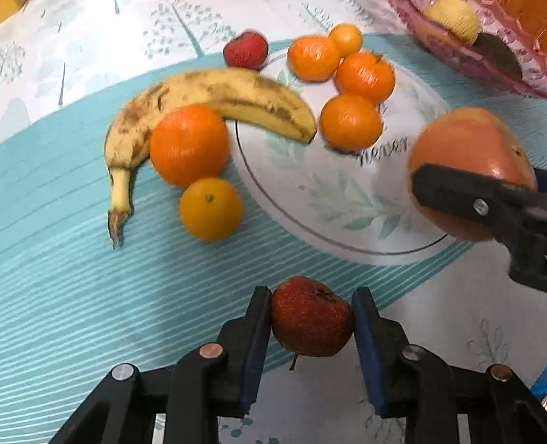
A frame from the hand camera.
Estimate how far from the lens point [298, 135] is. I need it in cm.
Around 18.0 cm.
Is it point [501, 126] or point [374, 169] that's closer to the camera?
Point [501, 126].
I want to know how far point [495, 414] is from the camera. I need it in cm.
Around 4.4 cm.
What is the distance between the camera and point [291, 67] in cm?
Around 20.3 cm.
